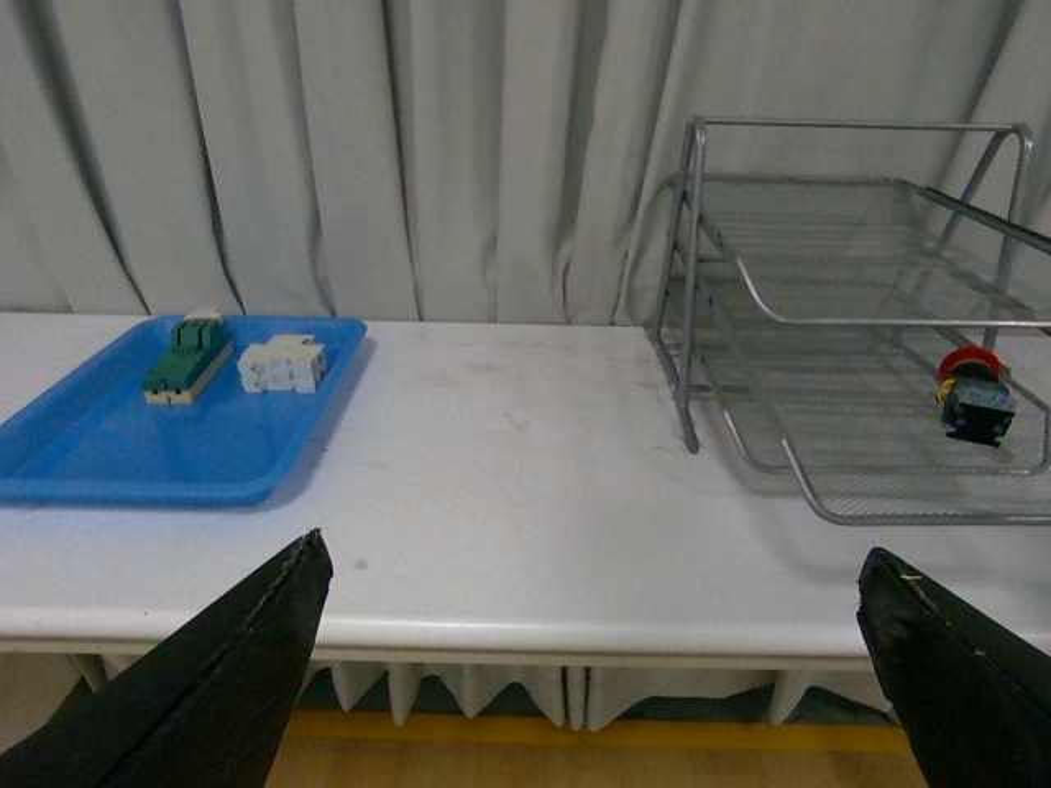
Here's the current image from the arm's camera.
- length (the white blocky component seen at (289, 361)) (centimeters): 8.6
- viewer distance to the white blocky component seen at (289, 361) (centimeters): 64.4
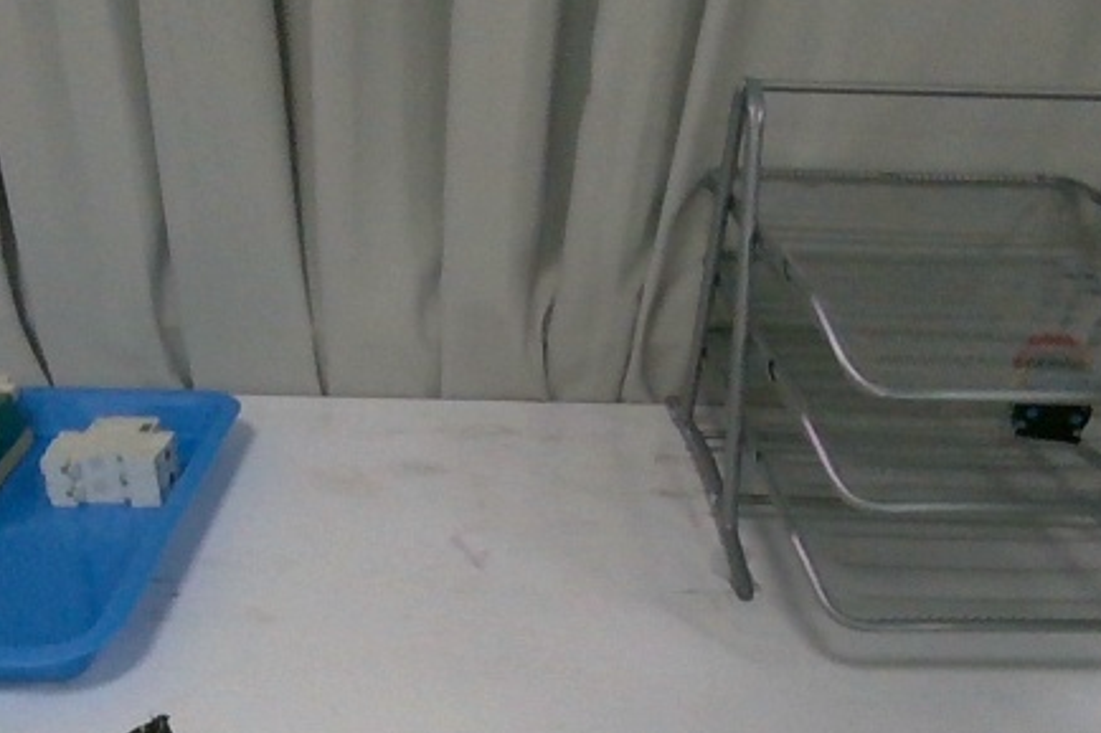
- viewer distance to the white blocky component seen at (120, 457) (centimeters): 64.4
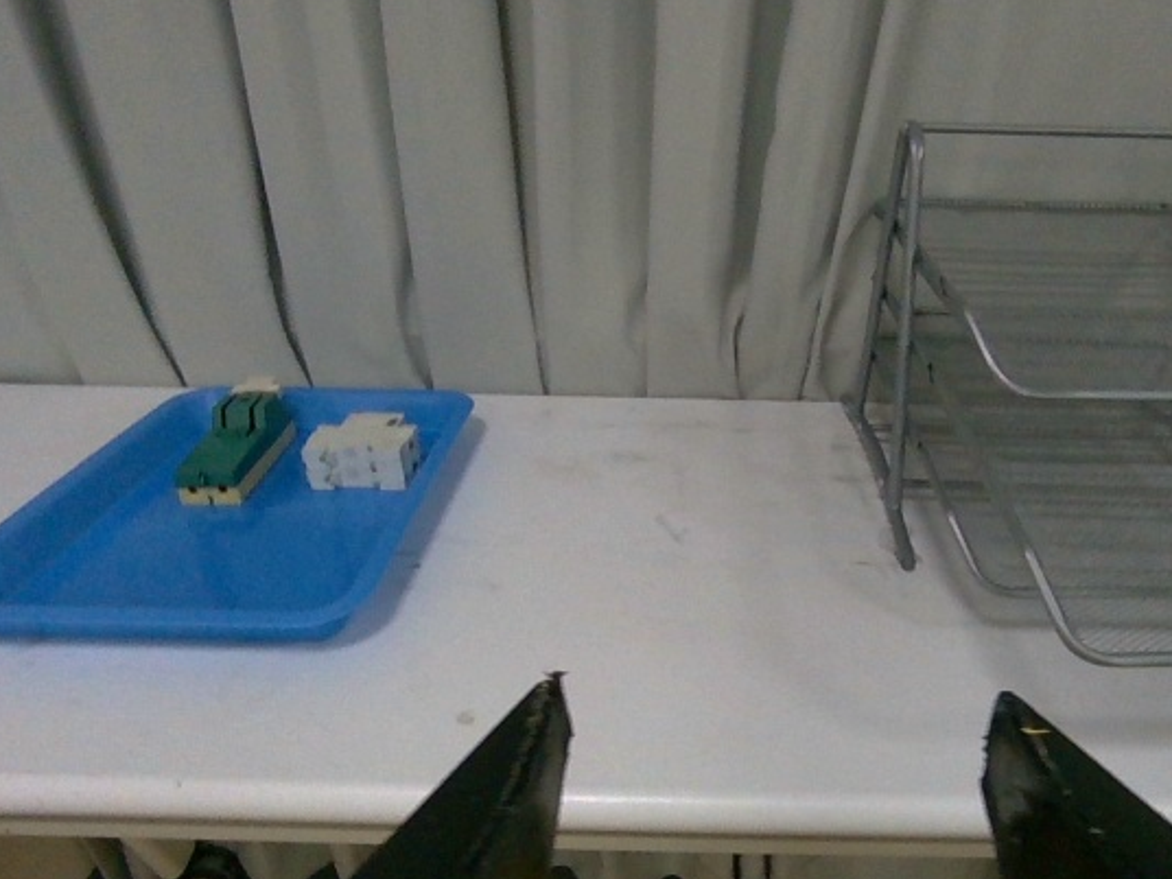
- viewer distance to the blue tray (centimeters): 58.3
